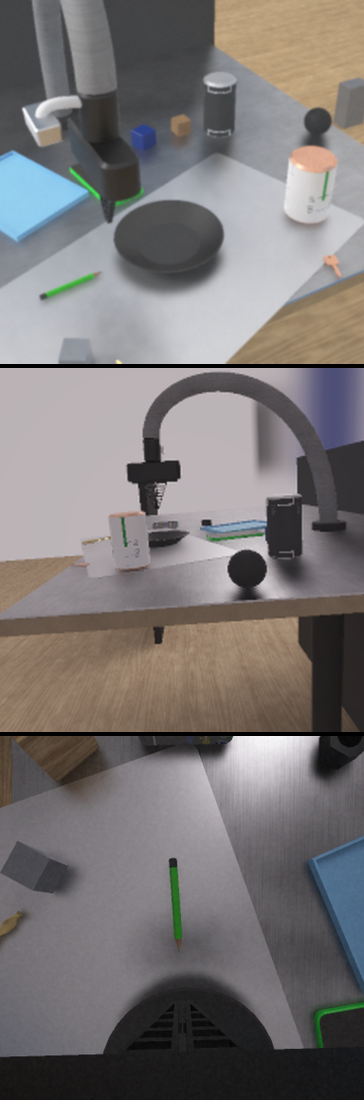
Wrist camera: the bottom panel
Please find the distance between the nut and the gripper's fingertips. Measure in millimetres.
approximately 276 mm
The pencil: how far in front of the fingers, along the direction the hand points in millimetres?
approximately 87 mm
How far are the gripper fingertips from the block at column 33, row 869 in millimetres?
approximately 179 mm
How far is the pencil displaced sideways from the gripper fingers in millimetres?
left 6 mm
